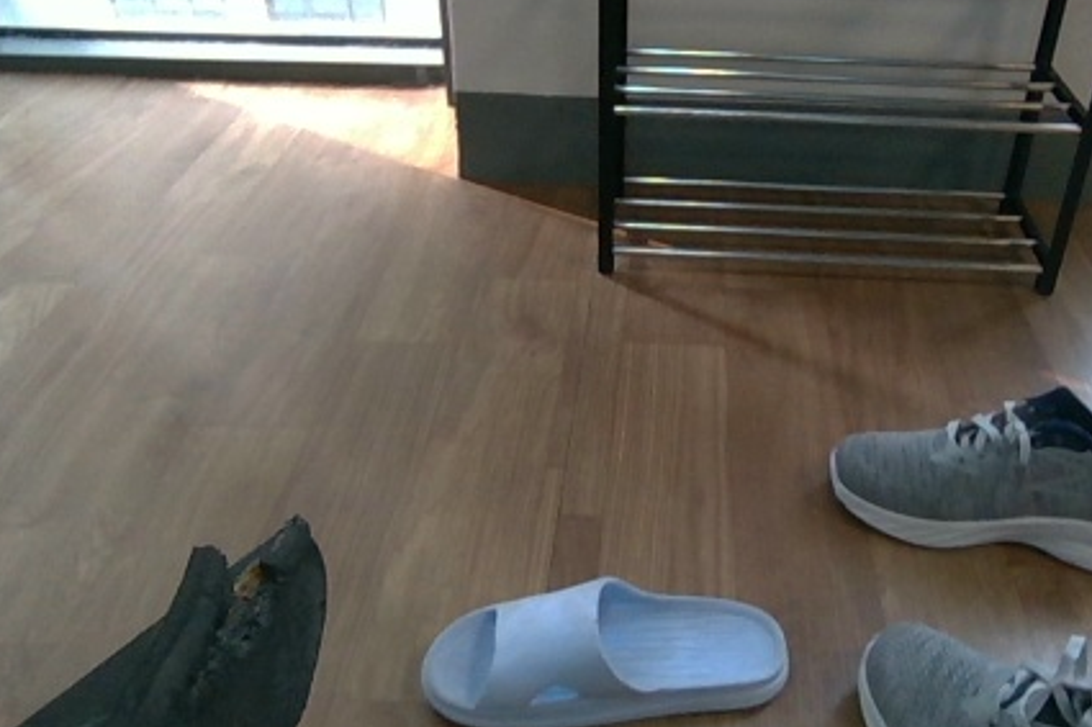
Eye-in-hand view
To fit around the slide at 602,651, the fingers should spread 8.6 cm.
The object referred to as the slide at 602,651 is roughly 23.6 cm long.
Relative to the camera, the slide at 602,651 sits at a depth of 62.5 cm.
